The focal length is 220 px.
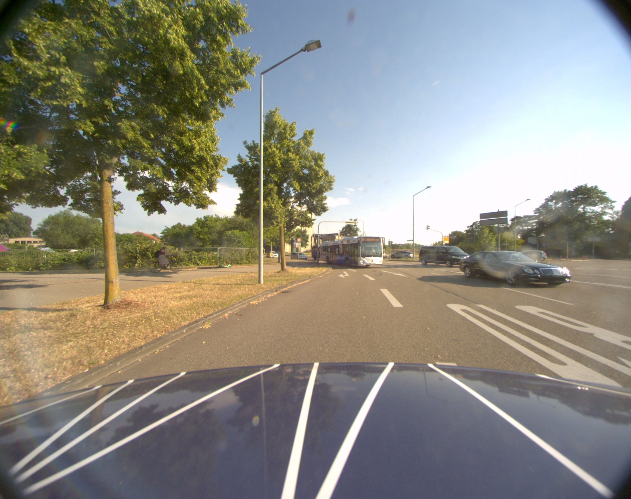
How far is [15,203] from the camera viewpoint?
4.94 metres

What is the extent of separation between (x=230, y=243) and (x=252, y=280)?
1896cm

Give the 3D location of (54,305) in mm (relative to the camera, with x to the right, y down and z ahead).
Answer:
(-7601, 1545, 6435)

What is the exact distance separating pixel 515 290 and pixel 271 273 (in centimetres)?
1325

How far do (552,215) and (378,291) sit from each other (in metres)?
85.7

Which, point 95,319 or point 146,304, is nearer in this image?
point 95,319

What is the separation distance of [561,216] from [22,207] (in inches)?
3924

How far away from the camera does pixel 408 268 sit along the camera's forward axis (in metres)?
20.5

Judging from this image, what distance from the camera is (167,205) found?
7218 millimetres

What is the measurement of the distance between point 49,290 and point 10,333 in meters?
5.62

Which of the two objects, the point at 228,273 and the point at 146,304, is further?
the point at 228,273

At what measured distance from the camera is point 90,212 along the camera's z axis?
5933 millimetres

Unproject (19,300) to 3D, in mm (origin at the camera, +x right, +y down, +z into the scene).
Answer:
(-9308, 1514, 6932)

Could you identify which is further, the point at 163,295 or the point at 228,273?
the point at 228,273

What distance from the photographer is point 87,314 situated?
16.9 feet

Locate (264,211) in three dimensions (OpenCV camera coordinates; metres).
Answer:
(-2.68, -2.12, 11.49)

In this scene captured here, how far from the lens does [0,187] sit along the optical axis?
126 inches

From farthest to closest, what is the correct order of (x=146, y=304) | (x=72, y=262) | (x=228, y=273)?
(x=72, y=262) → (x=228, y=273) → (x=146, y=304)

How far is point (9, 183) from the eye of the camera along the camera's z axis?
11.1 ft

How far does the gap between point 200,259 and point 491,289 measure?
23011mm

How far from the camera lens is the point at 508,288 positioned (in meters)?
9.19

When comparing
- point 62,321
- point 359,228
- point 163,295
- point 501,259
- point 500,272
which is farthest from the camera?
point 359,228

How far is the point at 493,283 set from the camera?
35.4 ft
